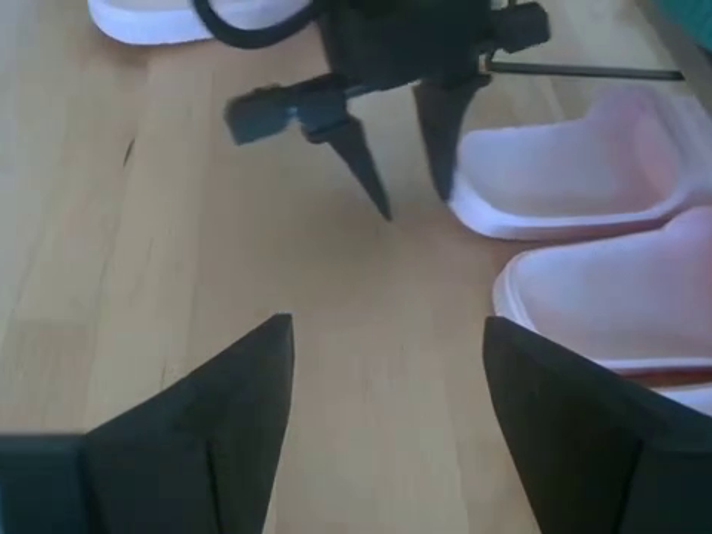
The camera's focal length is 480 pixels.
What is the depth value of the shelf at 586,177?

I'd estimate 13.0 inches.

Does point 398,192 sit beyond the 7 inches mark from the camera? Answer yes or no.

yes

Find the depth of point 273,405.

The camera is 3.4 inches from point 273,405.

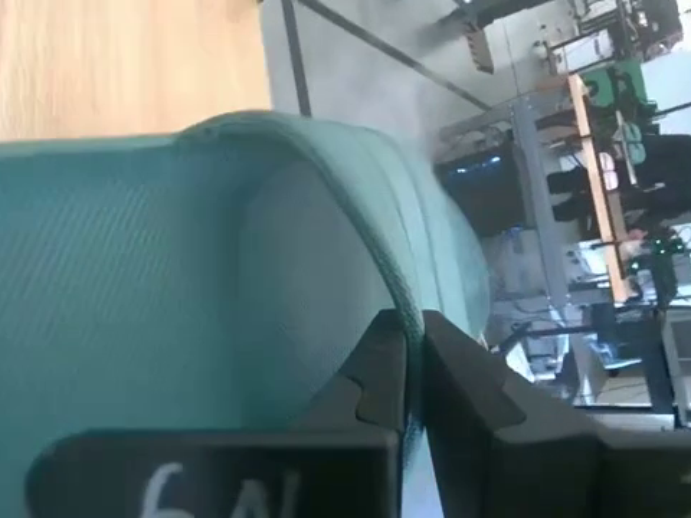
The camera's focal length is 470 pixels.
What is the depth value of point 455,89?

I'd estimate 123.9 inches.

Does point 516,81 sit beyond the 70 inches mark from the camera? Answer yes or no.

yes

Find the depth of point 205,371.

The camera is 4.3 inches from point 205,371.

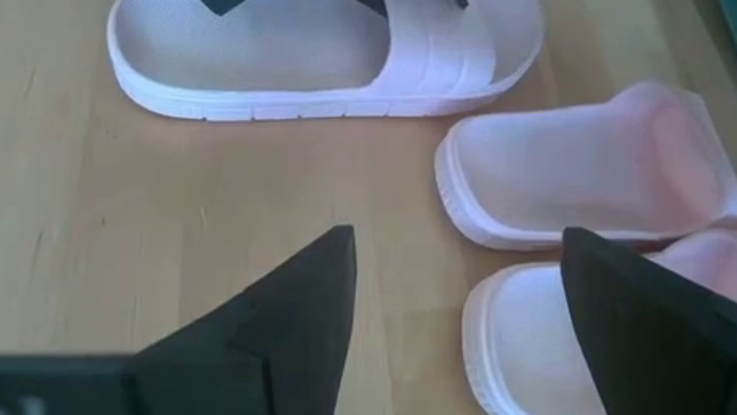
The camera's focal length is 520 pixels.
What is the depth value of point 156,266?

I'd estimate 9.6 inches.

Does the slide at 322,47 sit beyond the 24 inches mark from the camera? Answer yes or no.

no

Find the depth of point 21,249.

The camera is 9.3 inches from point 21,249.

